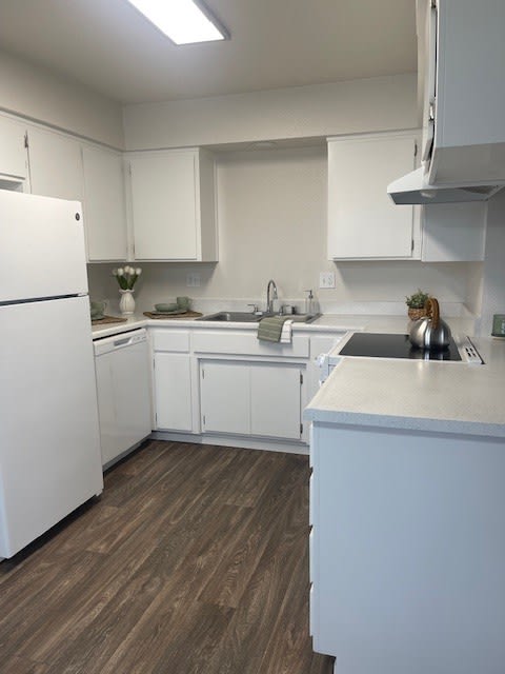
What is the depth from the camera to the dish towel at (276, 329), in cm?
319.9
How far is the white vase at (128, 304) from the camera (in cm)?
381.4
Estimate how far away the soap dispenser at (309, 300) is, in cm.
373.6
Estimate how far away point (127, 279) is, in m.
3.801
